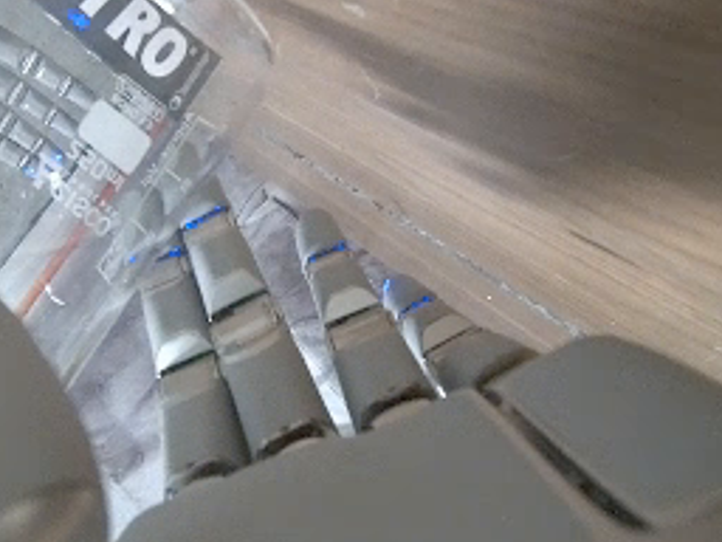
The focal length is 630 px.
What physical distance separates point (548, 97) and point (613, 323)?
0.148 meters

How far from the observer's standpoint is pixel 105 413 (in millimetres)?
780

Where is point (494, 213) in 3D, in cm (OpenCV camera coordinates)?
(4.8, -2.0, 24.5)

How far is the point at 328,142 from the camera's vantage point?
33.9 cm

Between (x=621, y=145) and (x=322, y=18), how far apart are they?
0.303 ft

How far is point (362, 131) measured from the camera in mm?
273

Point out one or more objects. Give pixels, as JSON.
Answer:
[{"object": "beaker", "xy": [60, 71]}]

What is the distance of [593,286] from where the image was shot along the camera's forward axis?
0.244m

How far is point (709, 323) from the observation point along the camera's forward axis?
0.197 m

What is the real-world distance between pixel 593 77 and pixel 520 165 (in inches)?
2.43

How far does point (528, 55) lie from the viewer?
133mm

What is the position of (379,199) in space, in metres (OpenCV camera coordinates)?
(0.008, -0.039, 0.377)

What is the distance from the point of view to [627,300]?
0.231 meters

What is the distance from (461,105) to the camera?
0.581 feet

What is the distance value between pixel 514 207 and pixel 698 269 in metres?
0.066
